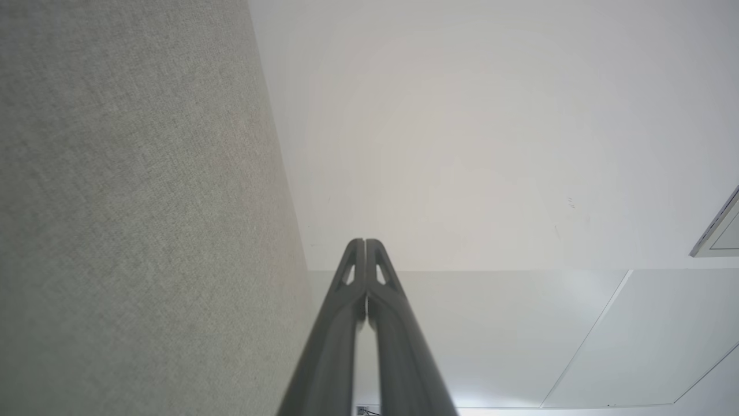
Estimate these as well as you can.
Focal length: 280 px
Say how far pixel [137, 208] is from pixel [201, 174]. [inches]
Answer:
2.2
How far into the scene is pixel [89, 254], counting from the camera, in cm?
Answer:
12.4
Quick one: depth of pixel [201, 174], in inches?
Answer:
7.9
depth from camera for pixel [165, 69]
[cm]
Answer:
17.0
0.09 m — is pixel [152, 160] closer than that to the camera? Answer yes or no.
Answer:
no
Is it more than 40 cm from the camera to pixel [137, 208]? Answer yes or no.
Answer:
no
